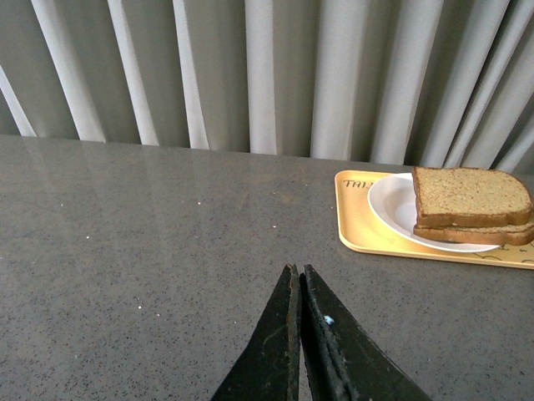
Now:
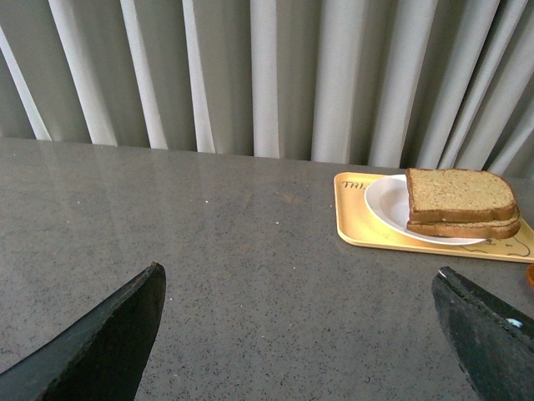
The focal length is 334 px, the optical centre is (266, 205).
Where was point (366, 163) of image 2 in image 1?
[368, 159]
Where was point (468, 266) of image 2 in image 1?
[480, 275]
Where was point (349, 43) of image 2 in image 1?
[351, 32]
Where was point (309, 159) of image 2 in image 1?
[308, 155]
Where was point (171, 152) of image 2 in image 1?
[162, 149]
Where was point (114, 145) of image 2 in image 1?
[102, 142]
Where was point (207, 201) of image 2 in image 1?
[199, 203]
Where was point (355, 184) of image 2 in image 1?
[358, 183]
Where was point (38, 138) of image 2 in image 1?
[23, 134]
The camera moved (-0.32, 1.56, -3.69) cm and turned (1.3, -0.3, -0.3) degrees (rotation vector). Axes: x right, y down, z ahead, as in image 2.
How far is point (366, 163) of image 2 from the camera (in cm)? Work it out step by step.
Match in image 1: (368, 159)
Lens distortion: small
With the camera's turn undone = (368, 159) rotated by (-1.3, 0.3, 0.3) degrees = (370, 167)
Disparity in x = 370 − 366 = 4 px, too small to triangulate
Depth by eye ≈ 76.5 cm
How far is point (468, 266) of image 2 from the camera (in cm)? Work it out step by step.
Match in image 1: (480, 275)
Lens distortion: small
With the camera's turn undone = (480, 275) rotated by (-1.3, 0.3, 0.3) degrees = (483, 284)
Disparity in y = 284 − 266 = 18 px
Pixels from centre = 284 − 205 = 79 px
Depth = (focal length × move down − pixels from centre × move ahead) / disparity = (334 × 1.56 − 79 × (-3.69)) / 18 = (521.04 − (-291.51)) / 18 = 812.55 / 18 = 45.1 cm
